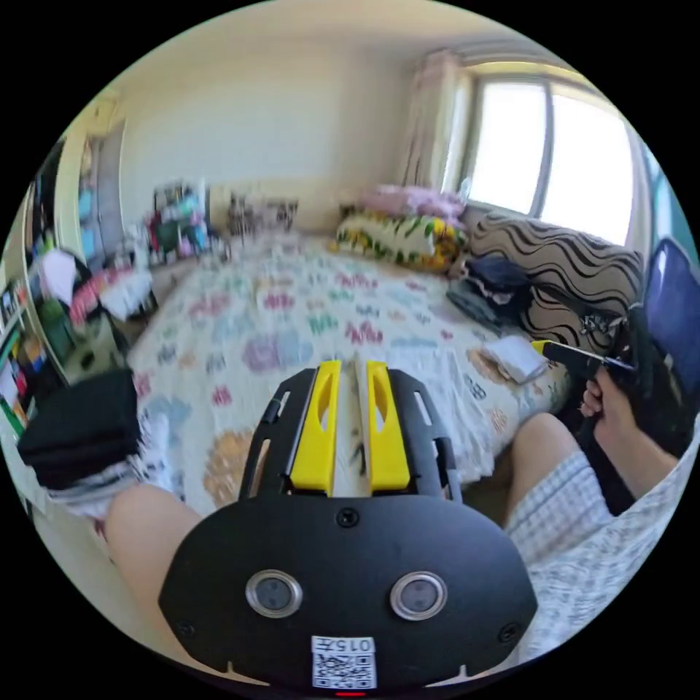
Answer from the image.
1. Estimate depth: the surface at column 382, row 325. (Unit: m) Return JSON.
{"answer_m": 0.811}
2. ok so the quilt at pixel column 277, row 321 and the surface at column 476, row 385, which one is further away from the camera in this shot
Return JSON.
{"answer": "quilt at pixel column 277, row 321"}
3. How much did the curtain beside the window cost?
The photo can't show what the curtain cost, so I can't tell.
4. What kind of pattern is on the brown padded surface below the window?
It has dark wavy lines running across it.
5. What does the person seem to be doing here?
They seem to be using hand-held grippers to fold or sort clothes.
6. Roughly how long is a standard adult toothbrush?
A standard adult toothbrush is roughly 19 centimetres long.
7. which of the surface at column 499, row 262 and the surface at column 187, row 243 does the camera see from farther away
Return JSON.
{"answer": "surface at column 187, row 243"}
